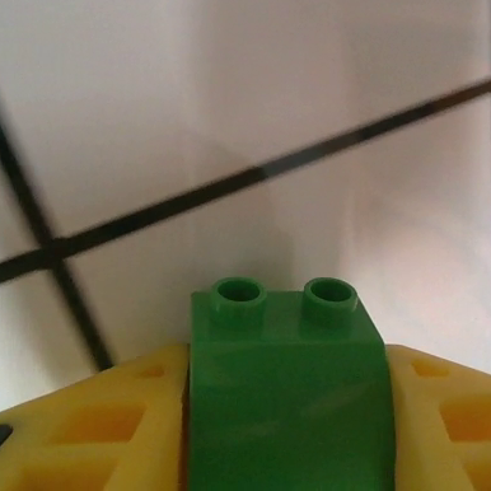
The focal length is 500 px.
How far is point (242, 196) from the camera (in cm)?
9.5
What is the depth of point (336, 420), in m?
0.08
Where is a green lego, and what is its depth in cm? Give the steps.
Location: (291, 407)
Edge pixels: (190, 384), (389, 384)
Apparent span = 389 - 190 = 199 px
Real span ≈ 3.2 cm
Distance = focal length * real span / apparent span = 500 * 3.2 / 199 = 8.0 cm
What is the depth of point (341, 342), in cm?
8.2
